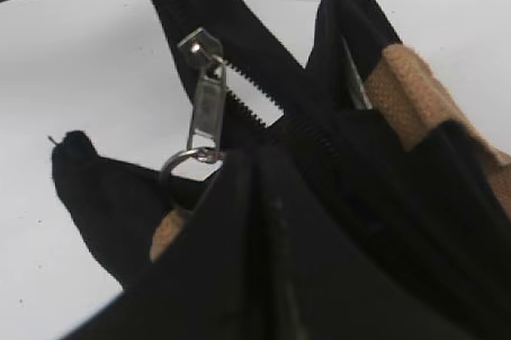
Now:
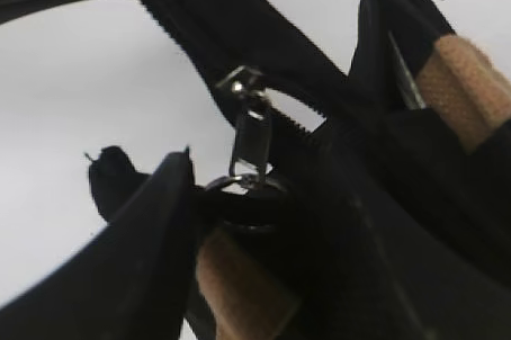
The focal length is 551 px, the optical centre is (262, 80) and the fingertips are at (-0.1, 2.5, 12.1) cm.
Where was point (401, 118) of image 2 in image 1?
[349, 116]
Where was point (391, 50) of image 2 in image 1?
[343, 54]
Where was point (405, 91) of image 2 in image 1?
[355, 93]
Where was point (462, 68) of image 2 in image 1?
[405, 74]
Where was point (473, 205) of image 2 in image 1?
[408, 197]
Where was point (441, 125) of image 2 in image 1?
[385, 125]
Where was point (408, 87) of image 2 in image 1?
[357, 89]
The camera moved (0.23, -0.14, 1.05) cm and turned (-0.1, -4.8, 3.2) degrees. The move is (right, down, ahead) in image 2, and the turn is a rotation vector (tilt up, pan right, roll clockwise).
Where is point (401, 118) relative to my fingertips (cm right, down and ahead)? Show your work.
Same point in image 1: (349, 116)
Lens distortion: small
Without the rotation = (349, 116) rotated by (0.1, 4.8, -3.2) degrees = (399, 109)
Parallax in y = 109 − 118 = -9 px, too small to triangulate
Depth ≈ 14.0 cm
Right of the camera = (x − centre x) × depth ÷ focal length = (401 − 262) × 14.0 ÷ 551 = 3.5 cm
Down from the camera = (y − centre y) × depth ÷ focal length = (118 − 80) × 14.0 ÷ 551 = 1.0 cm
Offset = (right, down, depth) − fingertips = (3.5, 1.0, 14.0) − (-0.1, 2.5, 12.1) = (3.6, -1.5, 1.9) cm
If I closed now, would that point be between the fingertips? no
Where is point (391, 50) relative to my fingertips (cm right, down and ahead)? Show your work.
Same point in image 1: (343, 54)
Lens distortion: small
Without the rotation = (343, 54) rotated by (0.1, 4.8, -3.2) degrees = (389, 47)
Parallax in y = 47 − 50 = -3 px, too small to triangulate
Depth ≈ 16.4 cm
Right of the camera = (x − centre x) × depth ÷ focal length = (391 − 262) × 16.4 ÷ 551 = 3.8 cm
Down from the camera = (y − centre y) × depth ÷ focal length = (50 − 80) × 16.4 ÷ 551 = -0.9 cm
Offset = (right, down, depth) − fingertips = (3.8, -0.9, 16.4) − (-0.1, 2.5, 12.1) = (3.9, -3.4, 4.3) cm
If I closed now, would that point be between the fingertips? no
